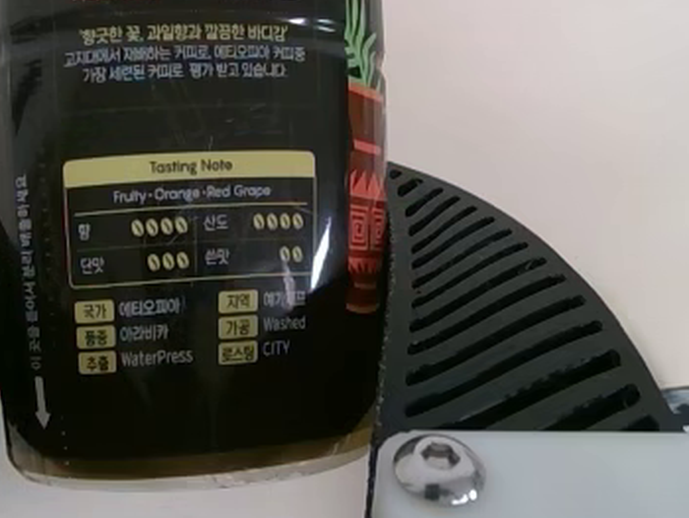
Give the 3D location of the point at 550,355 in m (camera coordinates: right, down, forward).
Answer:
(0.022, 0.010, 0.086)

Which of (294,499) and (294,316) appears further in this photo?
(294,499)

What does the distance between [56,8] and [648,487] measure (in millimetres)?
81

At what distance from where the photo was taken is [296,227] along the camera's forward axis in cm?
9.8

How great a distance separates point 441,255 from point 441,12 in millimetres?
134

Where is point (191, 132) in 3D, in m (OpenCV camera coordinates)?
(-0.019, -0.015, 0.092)

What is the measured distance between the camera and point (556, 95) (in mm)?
218

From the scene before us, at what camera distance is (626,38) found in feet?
0.750

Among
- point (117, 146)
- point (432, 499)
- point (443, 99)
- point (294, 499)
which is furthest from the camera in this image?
point (443, 99)

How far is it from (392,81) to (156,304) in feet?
0.425

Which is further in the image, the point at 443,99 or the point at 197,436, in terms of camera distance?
the point at 443,99

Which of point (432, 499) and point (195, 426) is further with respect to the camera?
point (195, 426)

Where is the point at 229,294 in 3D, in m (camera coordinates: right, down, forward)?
(-0.014, 0.004, 0.095)

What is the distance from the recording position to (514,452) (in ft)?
0.226

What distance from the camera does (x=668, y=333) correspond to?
206 millimetres

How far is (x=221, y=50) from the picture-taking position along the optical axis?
9.3 centimetres

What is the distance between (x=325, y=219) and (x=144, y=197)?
23 mm

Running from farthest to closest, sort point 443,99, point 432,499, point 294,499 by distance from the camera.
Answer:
1. point 443,99
2. point 294,499
3. point 432,499

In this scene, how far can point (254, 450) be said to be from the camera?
0.321 feet

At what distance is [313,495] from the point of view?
0.173 metres

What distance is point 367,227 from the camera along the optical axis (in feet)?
0.343
